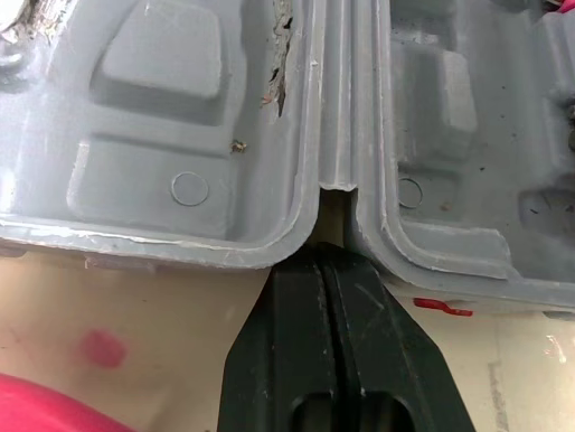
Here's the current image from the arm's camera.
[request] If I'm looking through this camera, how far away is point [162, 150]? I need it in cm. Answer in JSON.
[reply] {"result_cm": 9.8}
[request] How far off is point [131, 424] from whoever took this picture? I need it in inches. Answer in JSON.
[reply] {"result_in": 3.5}
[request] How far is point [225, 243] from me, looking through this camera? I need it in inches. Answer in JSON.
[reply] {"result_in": 2.9}
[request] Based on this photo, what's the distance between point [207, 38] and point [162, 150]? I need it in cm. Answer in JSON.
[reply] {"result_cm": 2.9}
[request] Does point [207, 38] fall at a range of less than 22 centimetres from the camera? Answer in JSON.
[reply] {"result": true}
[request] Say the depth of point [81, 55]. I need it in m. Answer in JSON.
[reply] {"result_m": 0.100}
